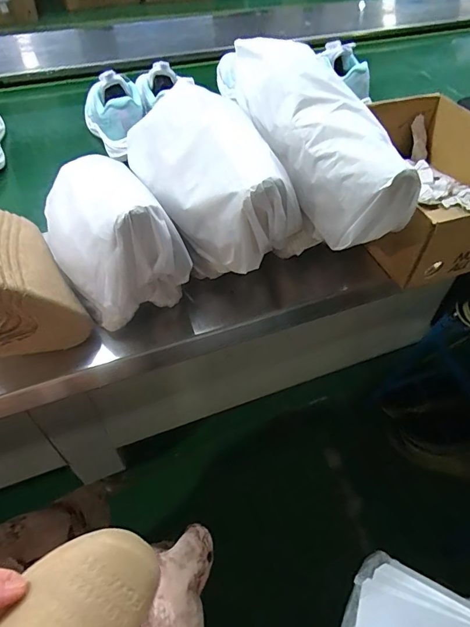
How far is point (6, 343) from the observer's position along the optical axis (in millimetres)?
382

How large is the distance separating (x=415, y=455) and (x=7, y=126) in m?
1.165

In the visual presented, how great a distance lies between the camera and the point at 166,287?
41.4cm

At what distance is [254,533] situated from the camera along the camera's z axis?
1.020m

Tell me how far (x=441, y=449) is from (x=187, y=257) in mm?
897

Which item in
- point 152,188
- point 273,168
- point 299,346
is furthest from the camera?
point 299,346

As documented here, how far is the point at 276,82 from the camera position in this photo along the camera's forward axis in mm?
405

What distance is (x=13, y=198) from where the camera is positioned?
0.687 metres

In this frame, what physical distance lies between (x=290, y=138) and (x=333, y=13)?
92.1 centimetres

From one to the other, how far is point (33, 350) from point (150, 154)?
231 millimetres

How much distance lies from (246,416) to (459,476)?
0.523m

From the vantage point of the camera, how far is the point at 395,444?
3.449ft

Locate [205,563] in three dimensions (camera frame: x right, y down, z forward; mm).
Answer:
(-36, 299, 497)

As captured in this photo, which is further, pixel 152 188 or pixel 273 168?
pixel 152 188

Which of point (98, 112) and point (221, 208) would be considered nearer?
point (221, 208)

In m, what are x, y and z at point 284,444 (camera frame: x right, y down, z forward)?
(0.130, 0.347, 1.104)

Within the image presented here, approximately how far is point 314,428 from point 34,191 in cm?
86.0

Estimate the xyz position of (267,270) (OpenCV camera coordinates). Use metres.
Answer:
(0.041, -0.053, 0.519)

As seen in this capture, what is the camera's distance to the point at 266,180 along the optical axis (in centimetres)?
33.9

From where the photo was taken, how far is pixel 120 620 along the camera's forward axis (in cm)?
31.7

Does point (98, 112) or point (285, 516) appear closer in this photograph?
point (98, 112)

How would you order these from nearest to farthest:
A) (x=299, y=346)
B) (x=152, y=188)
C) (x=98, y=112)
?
(x=152, y=188)
(x=98, y=112)
(x=299, y=346)

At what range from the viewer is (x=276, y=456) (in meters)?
1.097
